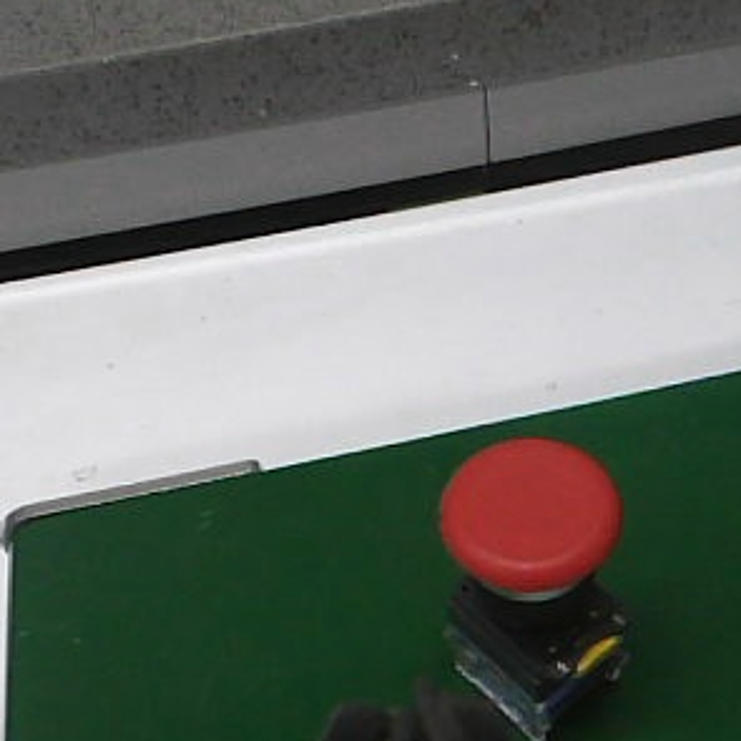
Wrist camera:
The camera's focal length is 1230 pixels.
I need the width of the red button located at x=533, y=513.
about 0.04m
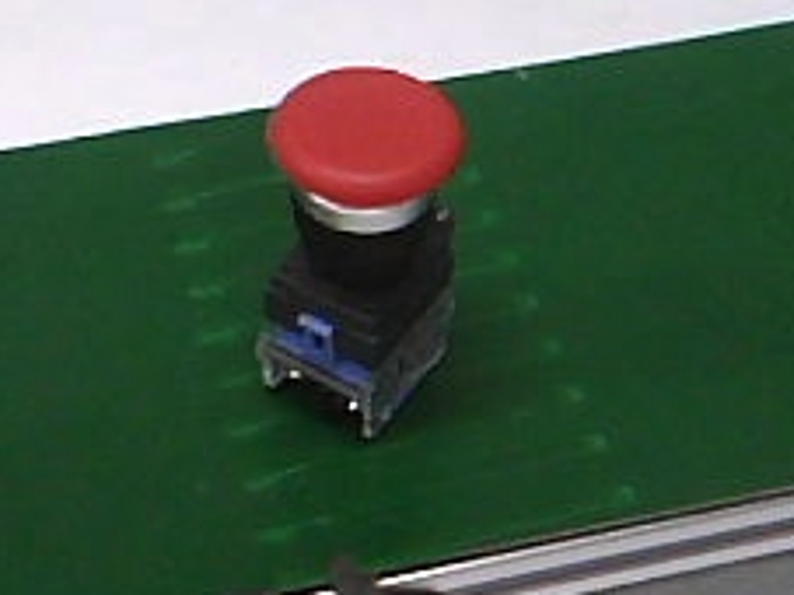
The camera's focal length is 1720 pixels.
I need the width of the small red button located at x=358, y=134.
about 0.04m
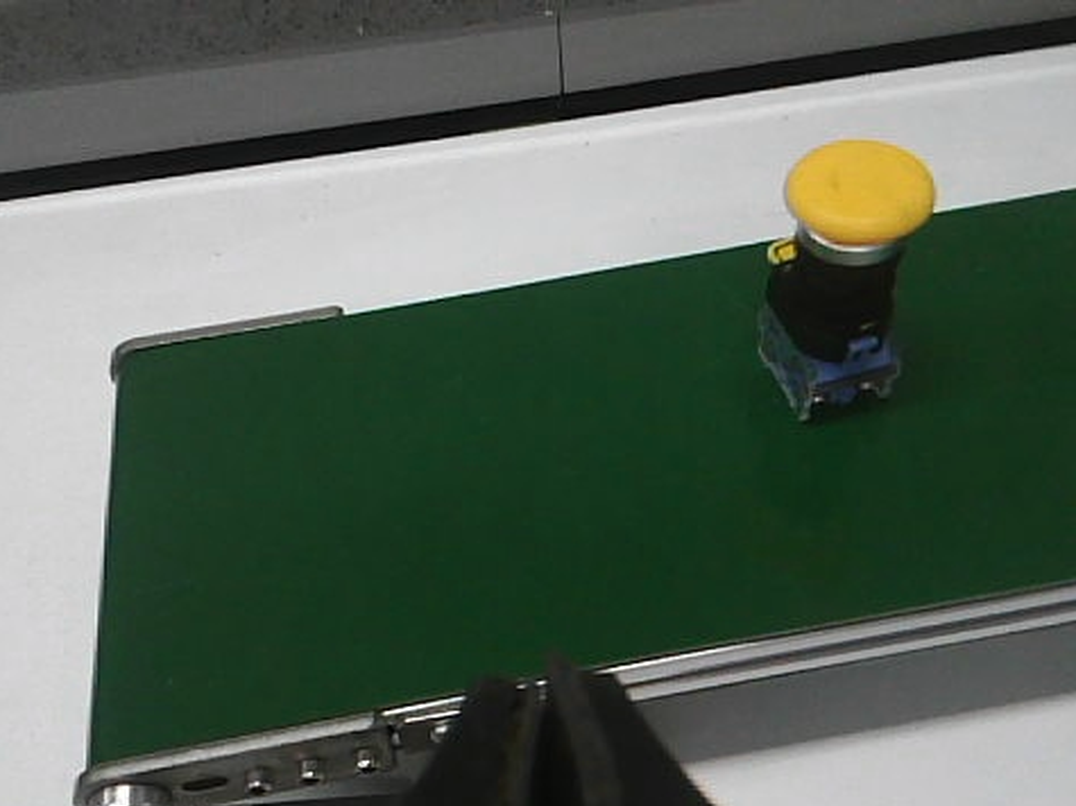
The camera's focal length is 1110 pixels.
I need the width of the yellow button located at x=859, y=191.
about 0.04m
